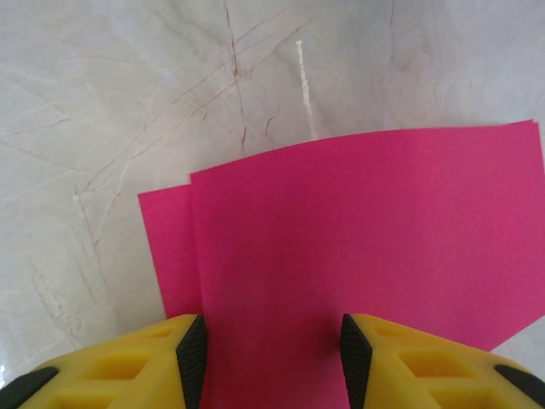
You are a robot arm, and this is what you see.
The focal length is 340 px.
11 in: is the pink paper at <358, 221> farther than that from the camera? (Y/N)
N
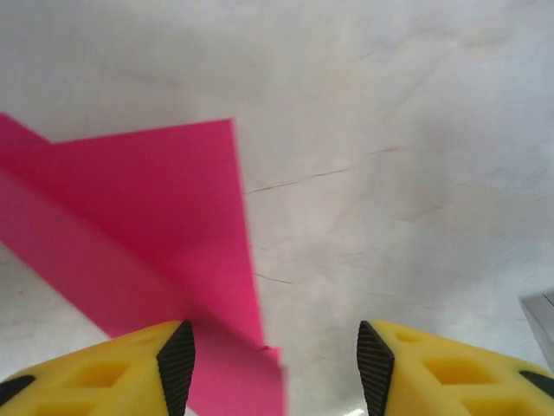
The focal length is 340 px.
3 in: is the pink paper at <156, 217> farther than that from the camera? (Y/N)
Y
